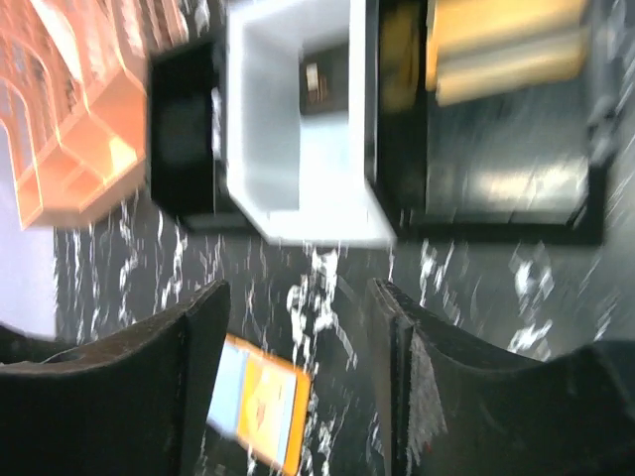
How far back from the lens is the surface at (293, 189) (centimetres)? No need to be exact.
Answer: 35
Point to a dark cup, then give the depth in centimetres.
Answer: Can't see any dark cup.
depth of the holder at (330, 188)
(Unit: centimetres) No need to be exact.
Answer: 34
